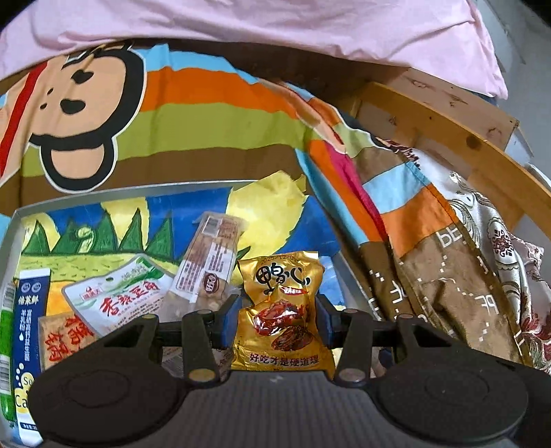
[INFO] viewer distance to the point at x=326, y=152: 38 cm
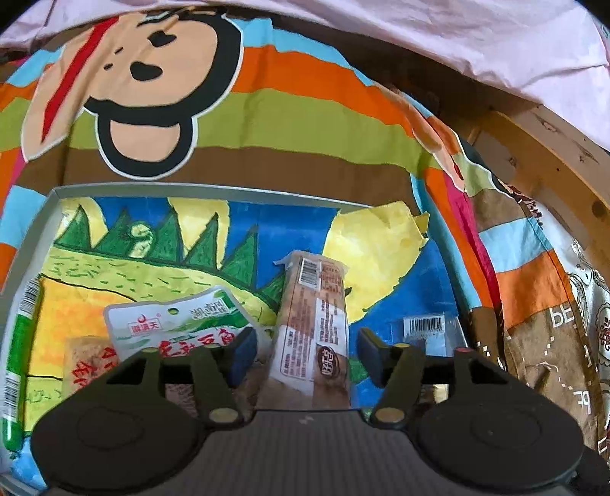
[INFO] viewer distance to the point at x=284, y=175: 27 cm
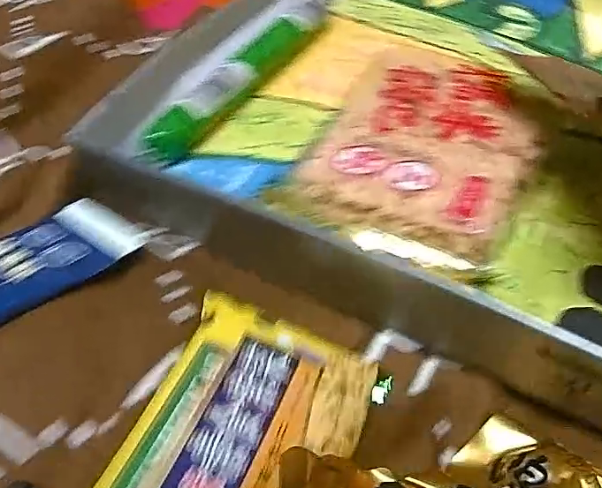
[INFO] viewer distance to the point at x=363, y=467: 15 cm
